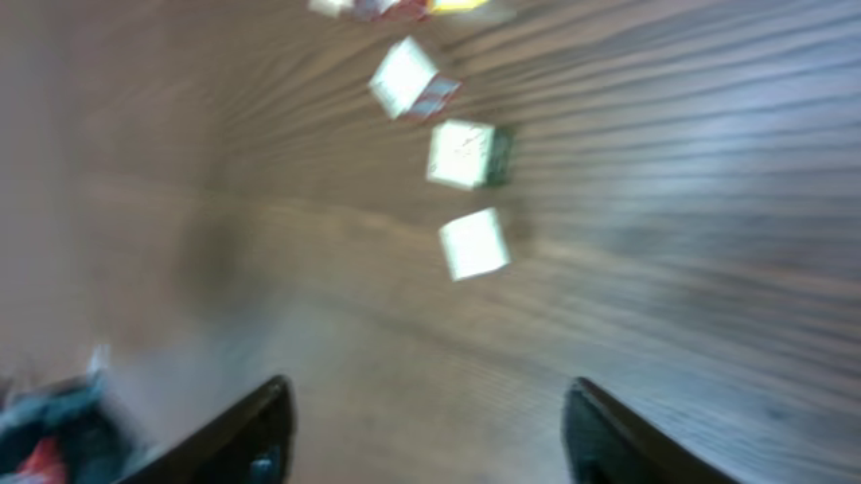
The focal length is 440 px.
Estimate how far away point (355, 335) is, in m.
0.340
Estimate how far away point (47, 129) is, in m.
0.752
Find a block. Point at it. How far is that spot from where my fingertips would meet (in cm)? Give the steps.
Where the fingertips would meet: at (425, 400), depth ≈ 9.5 cm
Block: at (471, 234), depth ≈ 22.6 cm
Ahead = object depth - fingertip depth = 22.6 - 9.5 = 13.1 cm
Right of the fingertips ≈ 2.3 cm
Down from the fingertips ≈ -3.8 cm
Total distance = √(ahead² + right² + down²) = √(13.1² + 2.3² + (-3.8)²) = 13.8 cm
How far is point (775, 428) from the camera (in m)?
0.181
